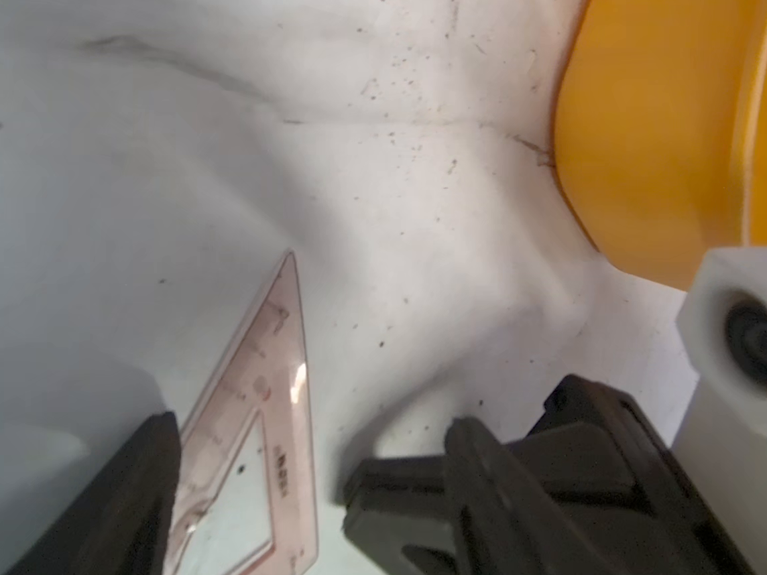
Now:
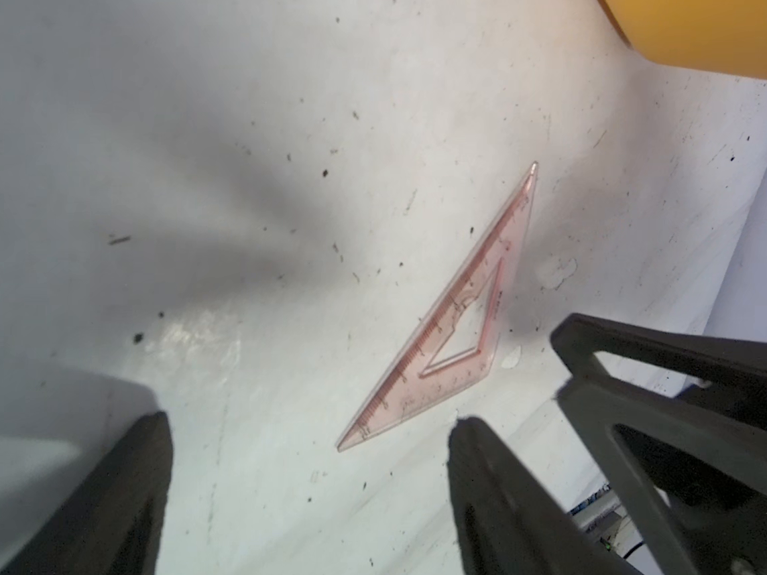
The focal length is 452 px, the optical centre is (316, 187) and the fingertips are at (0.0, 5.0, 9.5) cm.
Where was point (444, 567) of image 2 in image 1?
out of view
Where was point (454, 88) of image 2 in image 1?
[473, 283]
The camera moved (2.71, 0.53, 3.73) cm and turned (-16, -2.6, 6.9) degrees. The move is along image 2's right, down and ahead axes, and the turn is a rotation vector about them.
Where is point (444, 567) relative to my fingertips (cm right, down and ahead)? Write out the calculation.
Match in image 1: out of view, so can't triangulate
Estimated depth ≈ 21.9 cm
Right of the camera ≈ 6.2 cm
Down from the camera ≈ 17.4 cm
Offset = (right, down, depth) − fingertips = (6.2, 17.4, 21.9) − (0.0, 5.0, 9.5) = (6.2, 12.4, 12.4) cm
Between the fingers? no
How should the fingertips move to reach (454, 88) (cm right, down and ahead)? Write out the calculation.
Match in image 1: (473, 283)
Lens distortion: small, but non-square pixels can throw off triangulation
Estimated depth ≈ 13.1 cm
Right of the camera ≈ 4.0 cm
Down from the camera ≈ -2.7 cm
Offset = (right, down, depth) − fingertips = (4.0, -2.7, 13.1) − (0.0, 5.0, 9.5) = (4.0, -7.7, 3.6) cm
Between the fingers? no
